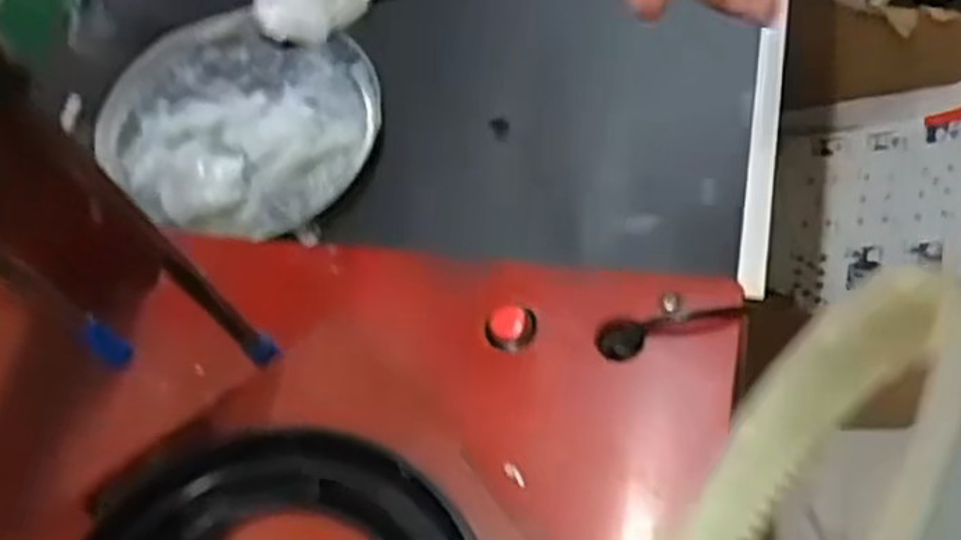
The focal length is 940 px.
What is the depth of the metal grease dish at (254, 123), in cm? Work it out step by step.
Opposite edges: (93, 125), (382, 123)
Actual size ≈ 13.5 cm
Size in the image = √((382 − 93)² + (125 − 123)²) = 289 px
Distance = focal length × actual size ÷ size in the image = 940 × 13.5 ÷ 289 = 43.9 cm
